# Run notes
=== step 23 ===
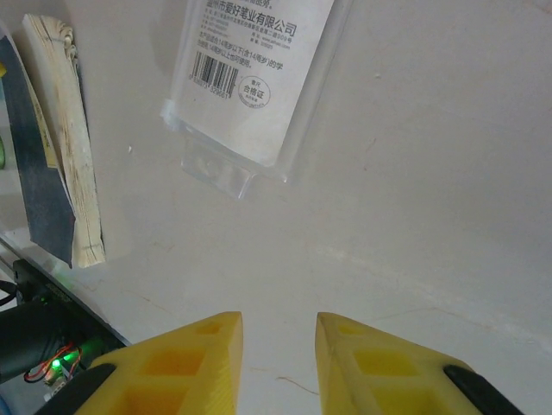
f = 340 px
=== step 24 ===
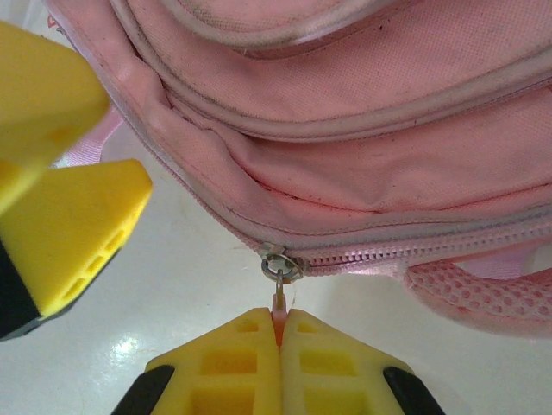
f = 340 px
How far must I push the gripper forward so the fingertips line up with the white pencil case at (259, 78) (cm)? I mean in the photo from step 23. 9.8 centimeters
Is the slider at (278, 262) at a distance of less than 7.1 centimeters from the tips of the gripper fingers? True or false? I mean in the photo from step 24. true
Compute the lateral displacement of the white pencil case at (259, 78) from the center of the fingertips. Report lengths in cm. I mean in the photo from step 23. 0.9 centimeters left
